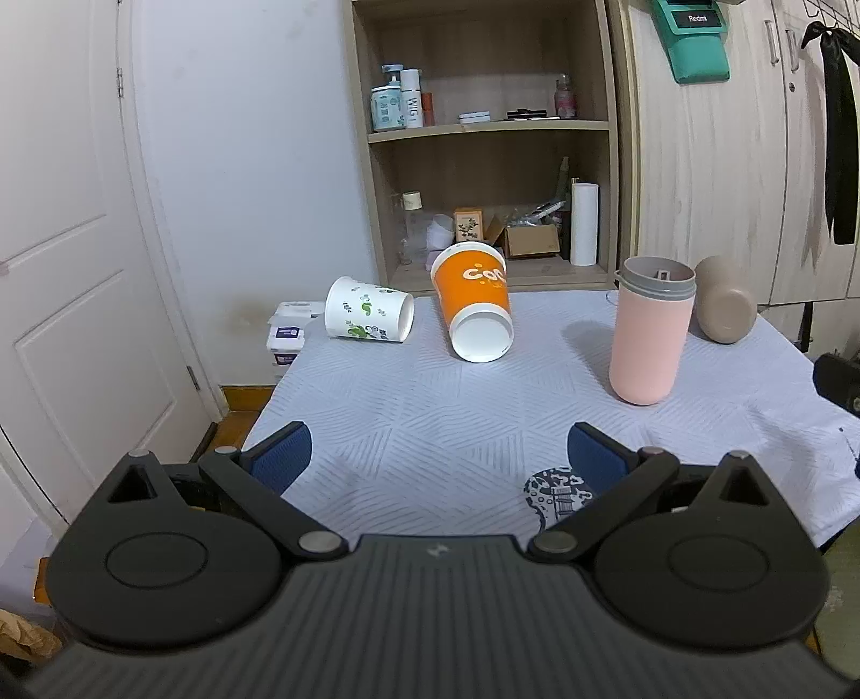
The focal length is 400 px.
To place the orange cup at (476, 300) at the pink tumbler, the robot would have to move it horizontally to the right in the image.
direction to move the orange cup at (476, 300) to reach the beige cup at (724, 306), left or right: right
